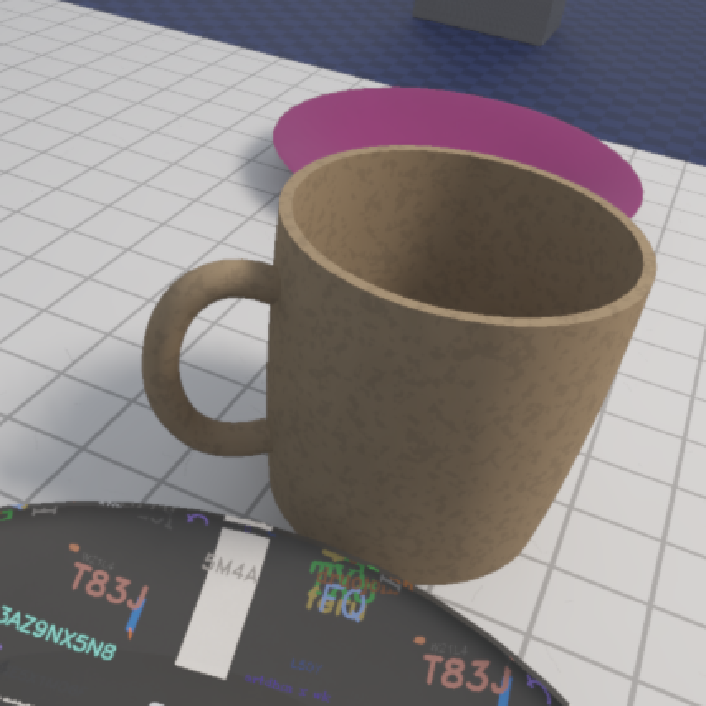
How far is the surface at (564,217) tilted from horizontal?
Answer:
90°
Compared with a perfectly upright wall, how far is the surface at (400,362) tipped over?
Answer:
1°
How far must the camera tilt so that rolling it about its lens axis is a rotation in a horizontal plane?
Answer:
56°
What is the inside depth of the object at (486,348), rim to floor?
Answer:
3 in
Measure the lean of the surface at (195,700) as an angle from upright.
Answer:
90°
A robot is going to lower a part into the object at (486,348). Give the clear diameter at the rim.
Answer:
3 in
